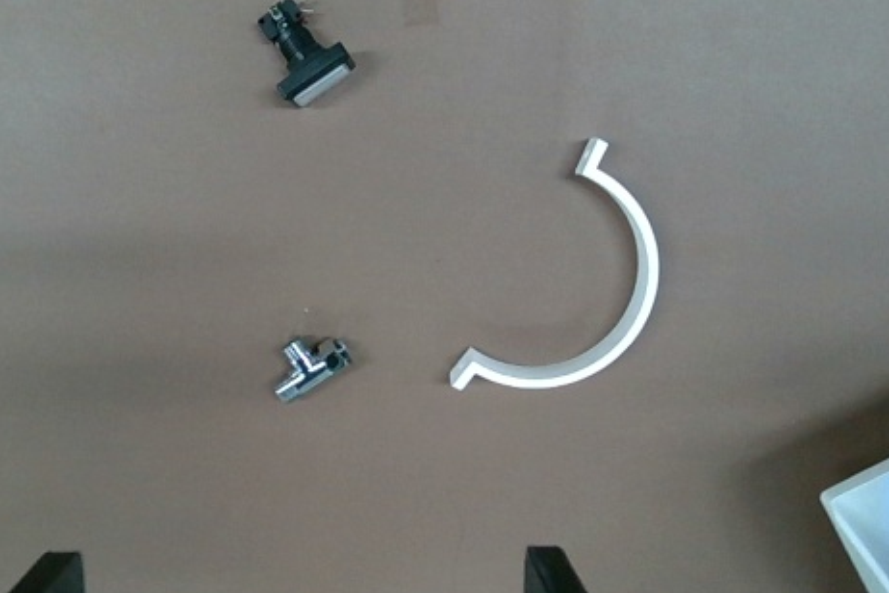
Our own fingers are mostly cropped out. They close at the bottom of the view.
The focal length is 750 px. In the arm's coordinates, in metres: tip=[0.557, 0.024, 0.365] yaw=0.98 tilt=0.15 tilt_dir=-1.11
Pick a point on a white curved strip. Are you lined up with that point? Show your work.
White curved strip: pixel (476, 362)
Going straight down, the gripper lands at: (379, 259)
Gap right in the image ≈ 0.067 m
Gap up in the image ≈ -0.072 m
Image right, in the arm's axes = (cos(yaw), sin(yaw)) = (cos(0.98), sin(0.98)) = (0.557, 0.830)
Image up, in the arm's axes = (-sin(yaw), cos(yaw)) = (-0.830, 0.557)
Move = gap right × image right + gap up × image up = 0.067 × (0.557, 0.830) + (-0.072) × (-0.830, 0.557) = (0.097, 0.016) m
Target = tip + move = (0.557, 0.024) + (0.097, 0.016) = (0.654, 0.040) m
Length of the move = √(0.097² + 0.016²) = 0.098 m
Lined up (within 0.02 m)? 0.098 ≥ 0.02, so no
